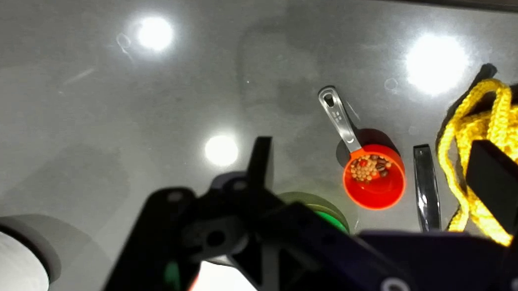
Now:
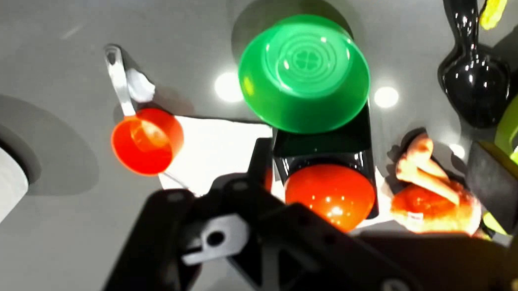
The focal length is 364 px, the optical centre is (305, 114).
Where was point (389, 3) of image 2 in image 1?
[380, 215]
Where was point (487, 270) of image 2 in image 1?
on the gripper
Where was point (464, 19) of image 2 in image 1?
hidden
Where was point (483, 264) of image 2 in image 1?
on the gripper
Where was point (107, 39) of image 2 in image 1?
hidden
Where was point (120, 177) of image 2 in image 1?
hidden
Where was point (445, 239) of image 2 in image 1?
on the gripper
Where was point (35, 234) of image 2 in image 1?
out of view
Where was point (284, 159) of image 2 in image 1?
out of view
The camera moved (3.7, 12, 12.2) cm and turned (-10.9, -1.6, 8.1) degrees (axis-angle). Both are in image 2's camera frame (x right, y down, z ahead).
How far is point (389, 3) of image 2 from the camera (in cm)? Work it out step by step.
Match in image 1: (380, 215)
Lens distortion: small
Without the rotation = (380, 215) rotated by (10.9, 1.6, -8.1) degrees = (397, 132)
Shift in y = 132 − 3 = 129 px
Pixels from centre = 132 − 114 = 18 px
Depth = (focal length × move down − pixels from centre × move ahead) ÷ shift = (364 × 12 − 18 × 12.2) ÷ 129 = (4368 − 219.6) ÷ 129 = 4148.4 ÷ 129 = 32.2 cm
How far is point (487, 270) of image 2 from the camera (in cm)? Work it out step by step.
Match in image 1: it moves with the camera, so can't triangulate
Depth by eye ≈ 8.4 cm
